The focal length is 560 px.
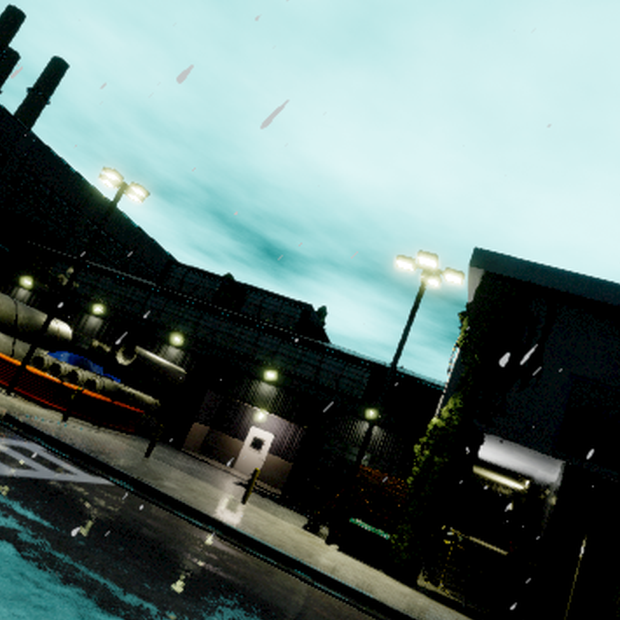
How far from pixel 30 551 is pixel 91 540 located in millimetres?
1643

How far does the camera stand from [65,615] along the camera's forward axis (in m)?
6.53

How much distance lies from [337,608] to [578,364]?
1096 centimetres

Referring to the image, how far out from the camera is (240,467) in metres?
31.0

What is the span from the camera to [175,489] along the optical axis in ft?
52.9

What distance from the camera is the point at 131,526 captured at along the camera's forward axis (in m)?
11.5

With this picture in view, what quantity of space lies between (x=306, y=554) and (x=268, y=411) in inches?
569

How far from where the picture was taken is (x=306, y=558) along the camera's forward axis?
14226 millimetres

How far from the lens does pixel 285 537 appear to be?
1599 cm

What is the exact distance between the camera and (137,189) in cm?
2436

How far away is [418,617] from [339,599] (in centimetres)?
182

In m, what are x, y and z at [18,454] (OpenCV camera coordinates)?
(-6.87, 3.41, 13.58)

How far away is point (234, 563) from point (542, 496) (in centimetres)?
1724

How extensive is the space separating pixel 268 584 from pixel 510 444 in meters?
9.48

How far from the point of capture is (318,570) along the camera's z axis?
1325cm

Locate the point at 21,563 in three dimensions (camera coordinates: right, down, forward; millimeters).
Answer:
(-3700, 3258, 7460)

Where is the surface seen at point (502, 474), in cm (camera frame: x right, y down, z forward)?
(964, 816, 2794)

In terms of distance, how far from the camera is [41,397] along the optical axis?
76.0 feet
